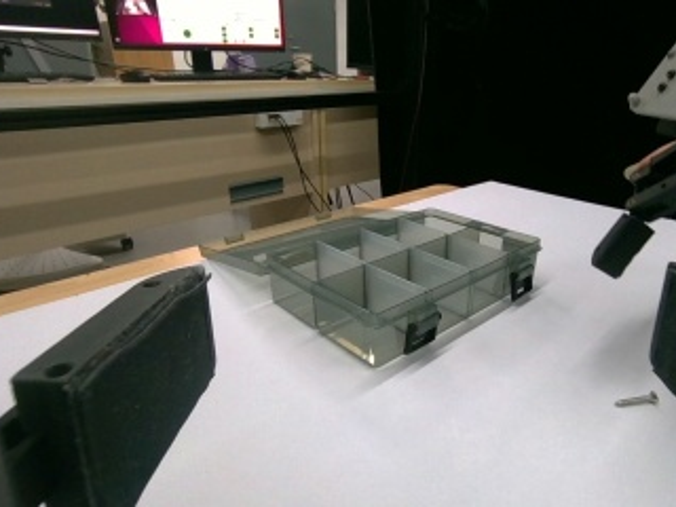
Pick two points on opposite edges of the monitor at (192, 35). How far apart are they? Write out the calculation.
Physical size ≈ 59.2 cm
Endpoints: (110, 35), (284, 35)
Apparent size = 284 - 110 = 174 px
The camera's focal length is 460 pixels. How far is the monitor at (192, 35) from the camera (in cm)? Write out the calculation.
Distance = focal length × physical size / apparent size = 460 × 59.2 / 174 = 156.5 cm
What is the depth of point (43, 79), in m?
1.269
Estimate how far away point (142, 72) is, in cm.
147.3
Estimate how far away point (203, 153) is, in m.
1.403
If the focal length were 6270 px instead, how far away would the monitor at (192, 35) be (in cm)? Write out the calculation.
Distance = focal length × physical size / apparent size = 6270 × 59.2 / 174 = 2133.2 cm
